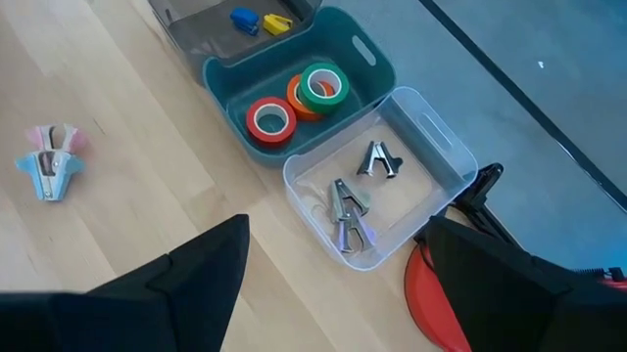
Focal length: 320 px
[INFO] closest to claw, the red tape roll @ (270, 106) or the blue staple remover @ (245, 19): the red tape roll
[INFO] the teal staple remover @ (51, 164) left or right of hand: left
[INFO] the teal bin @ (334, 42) separation from fingertips: 38.2 cm
[INFO] tool tip to the teal staple remover @ (51, 164) along axis: 23.2 cm
